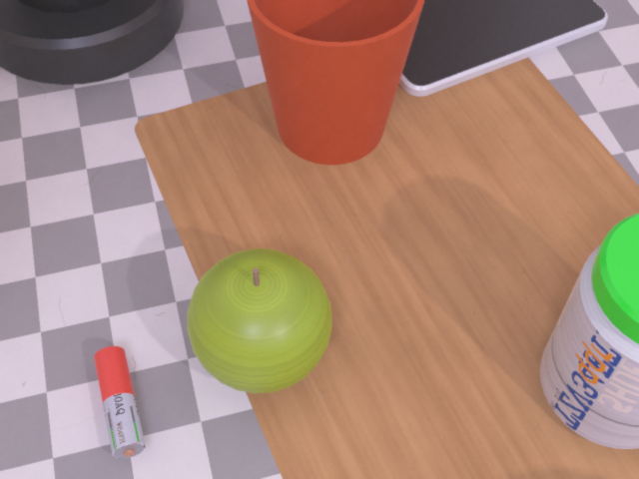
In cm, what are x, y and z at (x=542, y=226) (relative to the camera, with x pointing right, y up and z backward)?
(11.9, 0.7, -45.2)

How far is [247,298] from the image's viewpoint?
1.160 feet

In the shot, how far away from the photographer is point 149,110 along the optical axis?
49.9cm

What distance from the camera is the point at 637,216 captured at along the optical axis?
1.092 feet

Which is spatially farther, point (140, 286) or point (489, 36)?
point (489, 36)

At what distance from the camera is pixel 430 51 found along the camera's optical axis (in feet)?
1.71

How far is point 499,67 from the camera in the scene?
52.1cm

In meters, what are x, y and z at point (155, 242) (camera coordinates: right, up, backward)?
(-0.086, -0.002, -0.443)

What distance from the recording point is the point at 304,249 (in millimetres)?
441

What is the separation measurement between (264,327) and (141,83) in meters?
0.23

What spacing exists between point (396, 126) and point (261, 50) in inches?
4.13

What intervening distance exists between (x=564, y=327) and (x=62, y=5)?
334 millimetres

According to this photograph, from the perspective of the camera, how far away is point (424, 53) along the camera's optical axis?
51.9cm

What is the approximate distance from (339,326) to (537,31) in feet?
0.80

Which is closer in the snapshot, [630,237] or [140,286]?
[630,237]

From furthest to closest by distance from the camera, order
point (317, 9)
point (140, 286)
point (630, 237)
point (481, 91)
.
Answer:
point (481, 91) > point (317, 9) > point (140, 286) > point (630, 237)

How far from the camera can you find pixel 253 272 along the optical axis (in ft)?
1.15

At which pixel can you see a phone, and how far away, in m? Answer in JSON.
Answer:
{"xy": [489, 37], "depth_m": 0.528}
